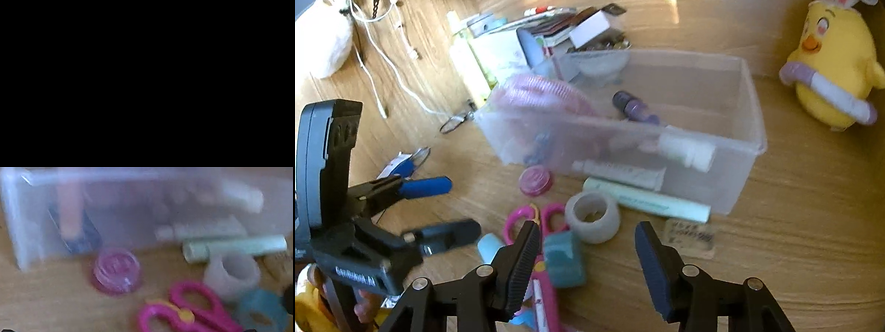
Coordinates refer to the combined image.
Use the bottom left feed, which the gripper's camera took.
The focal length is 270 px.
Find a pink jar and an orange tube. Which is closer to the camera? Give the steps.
Pink jar: at (117, 270), depth ~ 17.7 cm
Orange tube: at (71, 172), depth ~ 13.1 cm
Compare the depths: 13.1 < 17.7
Closer to the camera: orange tube
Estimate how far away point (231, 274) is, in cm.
18.9
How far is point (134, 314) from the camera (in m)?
0.172
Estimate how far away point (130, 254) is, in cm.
18.5
